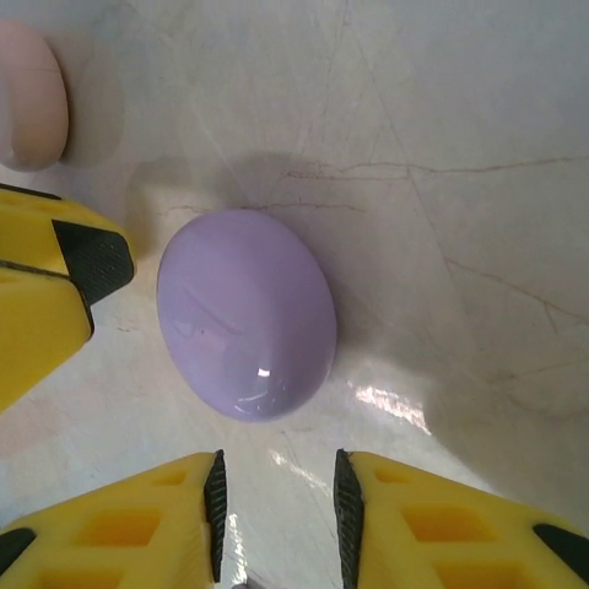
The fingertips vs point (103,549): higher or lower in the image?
higher
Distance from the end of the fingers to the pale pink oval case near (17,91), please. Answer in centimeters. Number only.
14.2
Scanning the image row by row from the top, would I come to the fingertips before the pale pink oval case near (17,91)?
no
